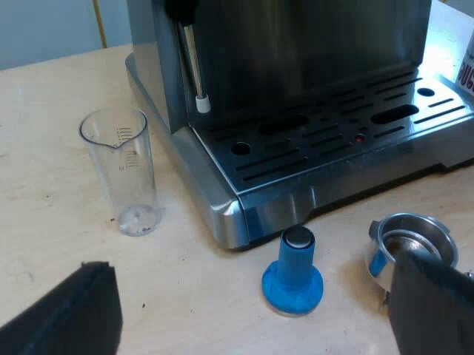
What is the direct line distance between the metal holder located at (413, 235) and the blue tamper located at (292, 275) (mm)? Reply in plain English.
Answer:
Straight-line distance, the metal holder located at (413, 235) to the blue tamper located at (292, 275): 102 millimetres.
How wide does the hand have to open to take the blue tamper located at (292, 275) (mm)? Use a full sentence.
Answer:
To fit around the blue tamper located at (292, 275), the fingers should spread 45 millimetres.
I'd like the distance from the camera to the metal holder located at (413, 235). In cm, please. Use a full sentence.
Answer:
The range from the camera to the metal holder located at (413, 235) is 35.7 centimetres.
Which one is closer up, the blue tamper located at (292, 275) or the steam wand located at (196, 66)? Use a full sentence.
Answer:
In this photo, of the blue tamper located at (292, 275) and the steam wand located at (196, 66), the one closer to the camera is the blue tamper.
